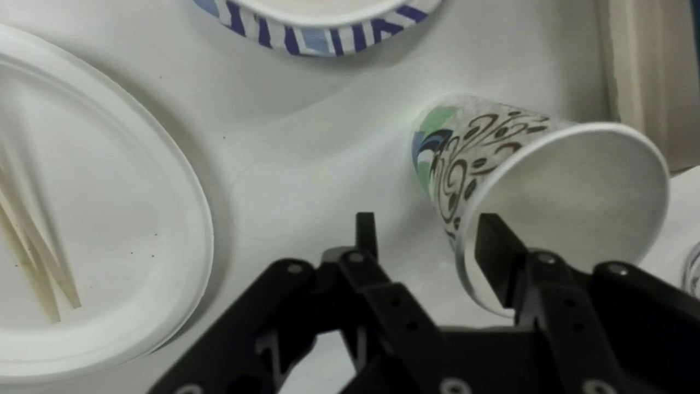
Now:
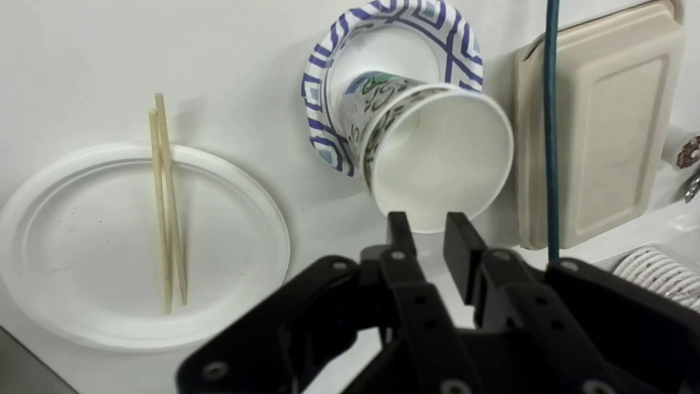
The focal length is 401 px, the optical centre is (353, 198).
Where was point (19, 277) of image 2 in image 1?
out of view
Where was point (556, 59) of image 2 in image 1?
out of view
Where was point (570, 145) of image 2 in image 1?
out of view
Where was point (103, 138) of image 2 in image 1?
out of view
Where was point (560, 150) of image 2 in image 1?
out of view
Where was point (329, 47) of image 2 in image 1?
out of view
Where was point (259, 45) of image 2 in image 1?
out of view
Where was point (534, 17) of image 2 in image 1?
out of view
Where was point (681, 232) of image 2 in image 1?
out of view
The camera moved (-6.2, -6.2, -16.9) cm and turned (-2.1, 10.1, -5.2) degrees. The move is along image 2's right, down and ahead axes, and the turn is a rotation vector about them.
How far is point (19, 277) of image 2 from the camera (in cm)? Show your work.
In image 1: out of view, so can't triangulate
Depth ~ 32.5 cm
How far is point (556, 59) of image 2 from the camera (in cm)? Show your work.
In image 1: out of view, so can't triangulate
Depth ~ 31.7 cm
